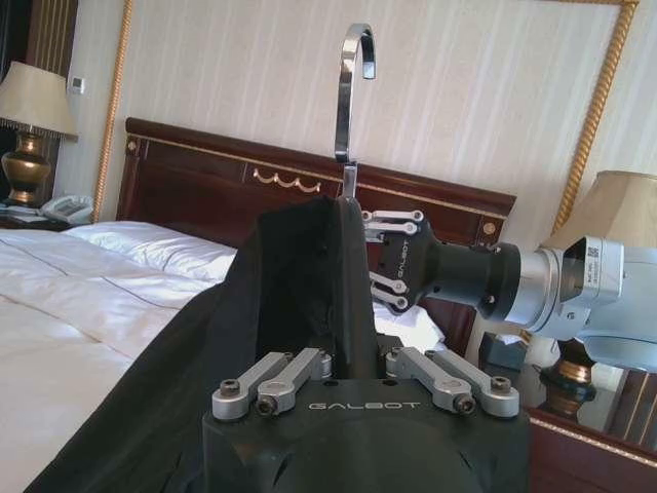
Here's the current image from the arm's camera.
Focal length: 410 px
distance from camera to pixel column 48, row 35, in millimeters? 2364 mm
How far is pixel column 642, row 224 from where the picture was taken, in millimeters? 1199 mm
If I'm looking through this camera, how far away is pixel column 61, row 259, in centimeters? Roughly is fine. 126 cm
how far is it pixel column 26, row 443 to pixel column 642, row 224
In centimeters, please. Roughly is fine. 154 cm
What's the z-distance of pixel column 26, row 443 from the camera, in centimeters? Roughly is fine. 57 cm
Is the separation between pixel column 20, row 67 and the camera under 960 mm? nope
